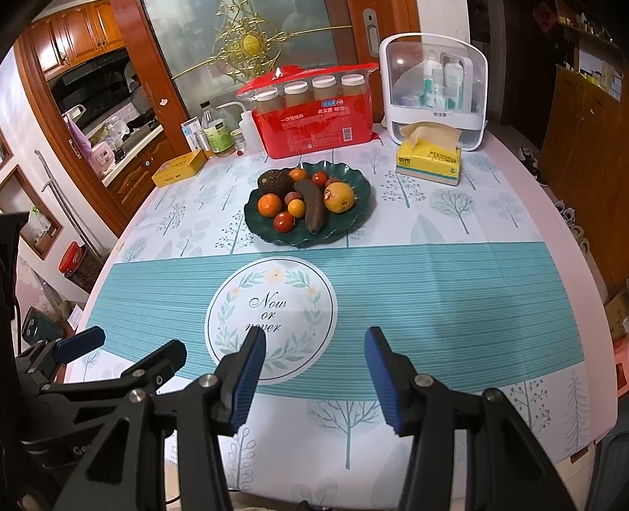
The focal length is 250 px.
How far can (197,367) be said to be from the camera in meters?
0.307

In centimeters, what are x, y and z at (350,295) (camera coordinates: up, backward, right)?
(-5.5, -33.9, 5.0)

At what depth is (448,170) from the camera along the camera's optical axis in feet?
1.385

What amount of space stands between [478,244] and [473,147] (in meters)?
0.331

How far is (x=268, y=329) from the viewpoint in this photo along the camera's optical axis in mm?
328

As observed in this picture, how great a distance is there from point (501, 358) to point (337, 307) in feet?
0.781

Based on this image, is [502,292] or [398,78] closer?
[502,292]

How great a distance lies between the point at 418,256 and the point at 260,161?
49.1 cm

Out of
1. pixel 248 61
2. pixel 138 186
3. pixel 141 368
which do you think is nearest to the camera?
pixel 141 368

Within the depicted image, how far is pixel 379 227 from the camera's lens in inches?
16.07

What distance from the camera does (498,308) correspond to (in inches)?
10.78

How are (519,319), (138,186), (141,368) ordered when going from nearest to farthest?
1. (141,368)
2. (519,319)
3. (138,186)

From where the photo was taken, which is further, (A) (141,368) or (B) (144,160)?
(B) (144,160)

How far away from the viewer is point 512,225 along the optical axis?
35.3 centimetres

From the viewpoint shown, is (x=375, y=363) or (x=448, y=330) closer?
(x=375, y=363)

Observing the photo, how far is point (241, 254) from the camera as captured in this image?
43.1 centimetres

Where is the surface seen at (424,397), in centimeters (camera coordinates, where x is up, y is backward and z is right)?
(-4.8, -6.9, 3.7)

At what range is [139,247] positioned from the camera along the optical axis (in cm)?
52.6

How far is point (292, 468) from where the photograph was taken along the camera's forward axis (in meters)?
0.206

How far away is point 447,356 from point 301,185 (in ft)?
1.241

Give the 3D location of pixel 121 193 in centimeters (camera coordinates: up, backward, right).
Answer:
(41.0, -119.8, -121.4)

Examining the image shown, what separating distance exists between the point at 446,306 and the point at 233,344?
0.974ft

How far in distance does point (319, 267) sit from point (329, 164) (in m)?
0.256
